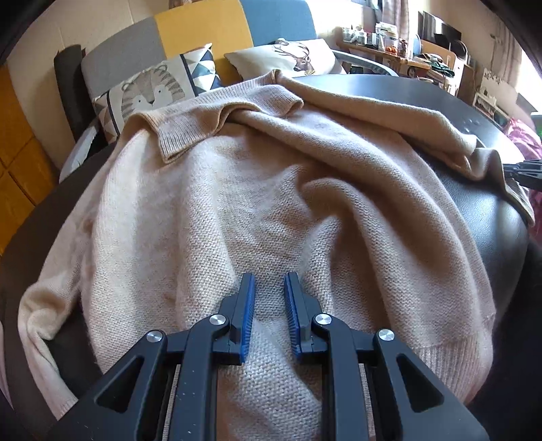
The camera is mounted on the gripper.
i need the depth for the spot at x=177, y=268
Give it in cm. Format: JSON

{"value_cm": 13.5}

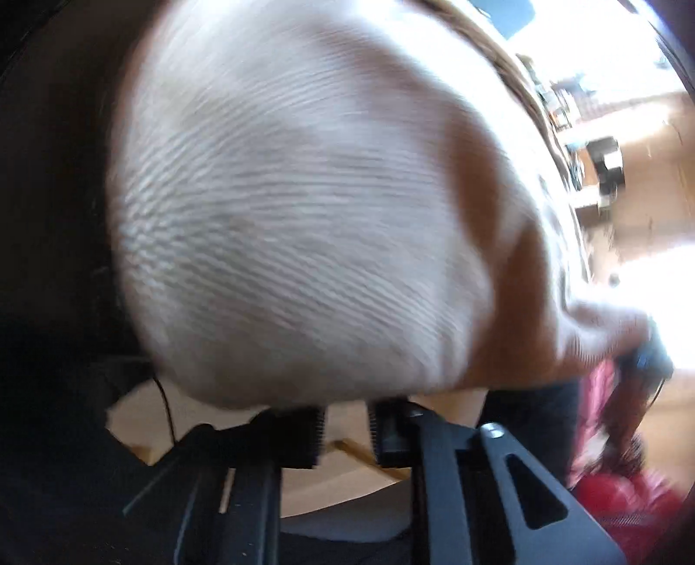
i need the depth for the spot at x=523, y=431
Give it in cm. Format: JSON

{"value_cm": 28.7}

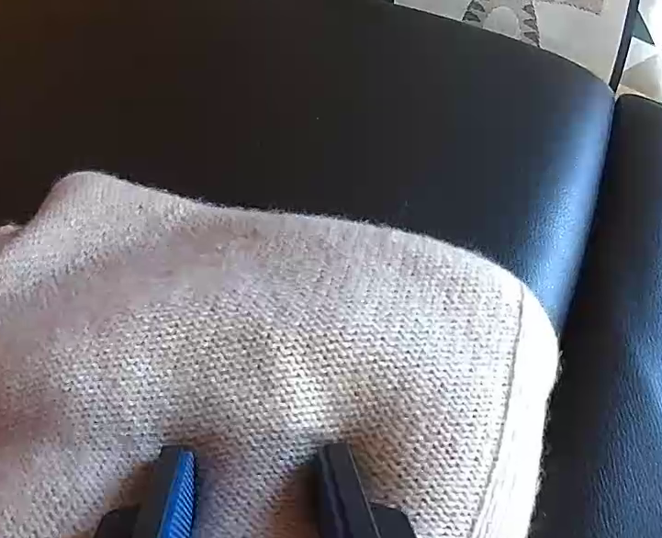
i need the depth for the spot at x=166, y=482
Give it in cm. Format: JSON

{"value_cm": 9.6}

